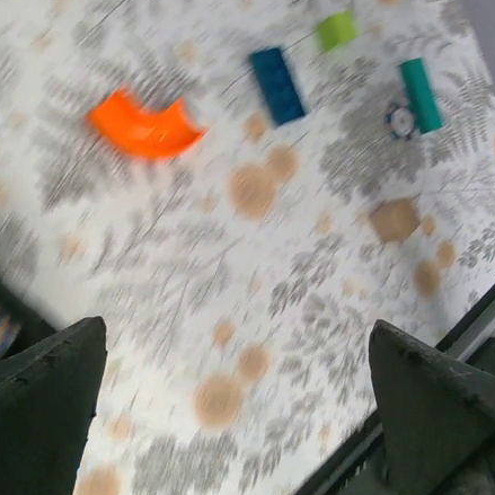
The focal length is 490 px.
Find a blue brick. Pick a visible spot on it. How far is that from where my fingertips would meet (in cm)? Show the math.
Where the fingertips would meet: pixel (233, 330), depth ≈ 14.9 cm
Blue brick: pixel (275, 82), depth ≈ 40.9 cm
Ahead = object depth − fingertip depth = 40.9 − 14.9 = 26.0 cm
Right of the fingertips ≈ 3.2 cm
Down from the fingertips ≈ -17.6 cm
Total distance = √(ahead² + right² + down²) = √(26.0² + 3.2² + (-17.6)²) = 31.6 cm
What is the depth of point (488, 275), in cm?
55.2
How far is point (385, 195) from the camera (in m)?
0.479
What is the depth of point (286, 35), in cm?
43.2
